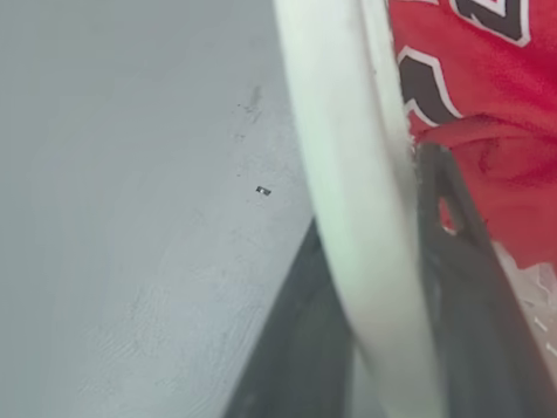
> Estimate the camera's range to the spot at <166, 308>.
The depth is 18.2 inches.
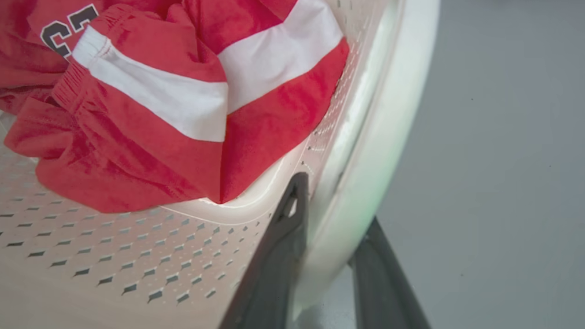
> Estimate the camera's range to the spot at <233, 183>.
The depth is 9.2 inches.
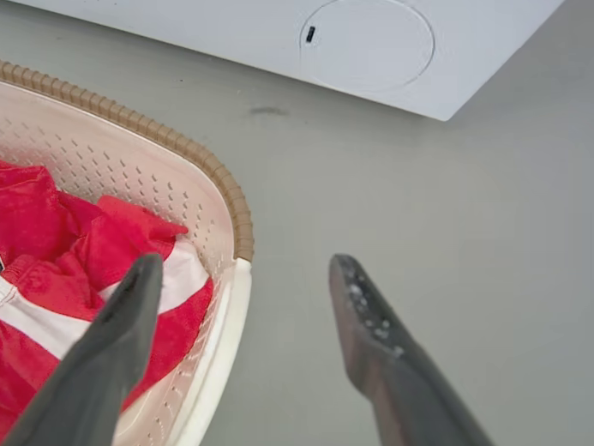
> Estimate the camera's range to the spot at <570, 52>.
The depth is 25.1 inches.
